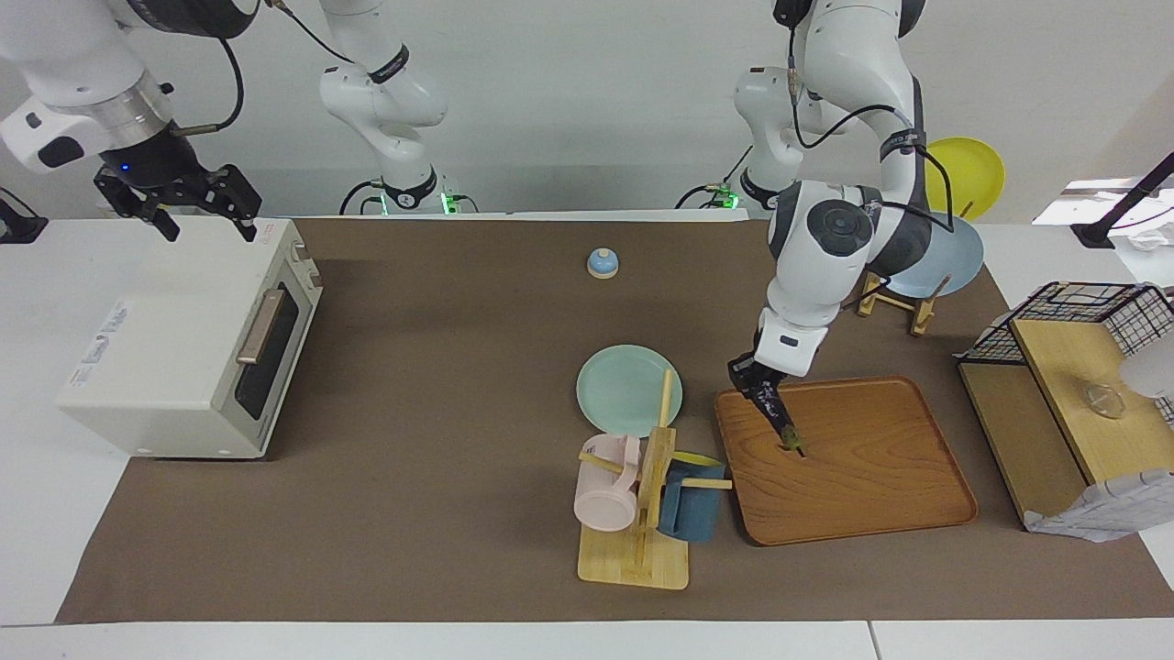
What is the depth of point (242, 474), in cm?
89.9
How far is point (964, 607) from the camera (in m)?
0.80
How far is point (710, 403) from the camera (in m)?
0.99
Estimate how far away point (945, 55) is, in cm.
161.8
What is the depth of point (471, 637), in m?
0.77
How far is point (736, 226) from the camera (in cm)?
124.1
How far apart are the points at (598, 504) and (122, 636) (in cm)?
67.4
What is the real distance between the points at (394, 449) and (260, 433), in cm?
20.2
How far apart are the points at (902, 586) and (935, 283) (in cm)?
56.9
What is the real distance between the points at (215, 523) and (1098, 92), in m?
2.54
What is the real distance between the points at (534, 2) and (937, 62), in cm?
117.5
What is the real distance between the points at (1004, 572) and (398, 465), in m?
0.94
